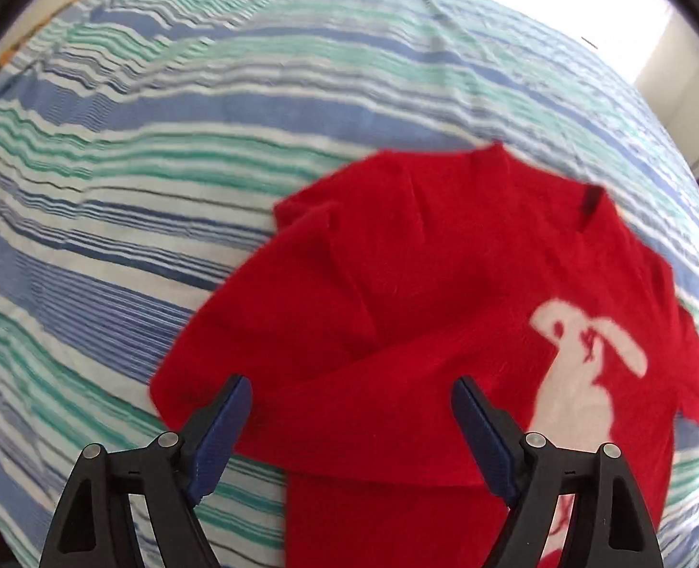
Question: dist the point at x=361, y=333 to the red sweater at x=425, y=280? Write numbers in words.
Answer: four centimetres

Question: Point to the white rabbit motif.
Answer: x=579, y=366

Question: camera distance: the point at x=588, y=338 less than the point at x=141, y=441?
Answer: no

